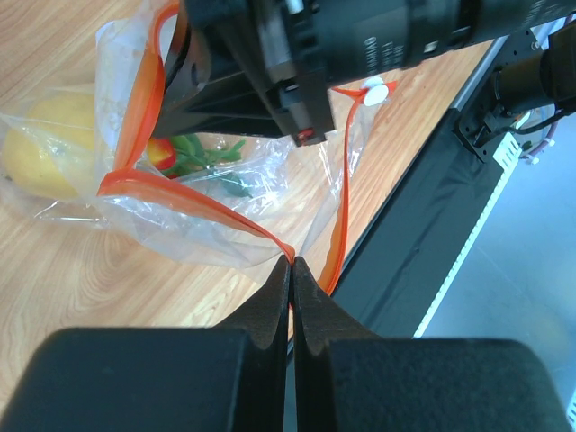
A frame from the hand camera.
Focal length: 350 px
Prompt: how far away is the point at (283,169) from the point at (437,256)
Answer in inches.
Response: 8.8 in

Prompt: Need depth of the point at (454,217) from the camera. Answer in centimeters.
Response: 42.2 cm

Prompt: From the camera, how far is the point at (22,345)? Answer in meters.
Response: 0.248 m

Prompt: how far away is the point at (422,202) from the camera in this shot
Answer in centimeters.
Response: 40.1 cm

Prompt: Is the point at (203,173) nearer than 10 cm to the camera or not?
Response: no

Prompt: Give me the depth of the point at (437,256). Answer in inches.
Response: 16.2 in

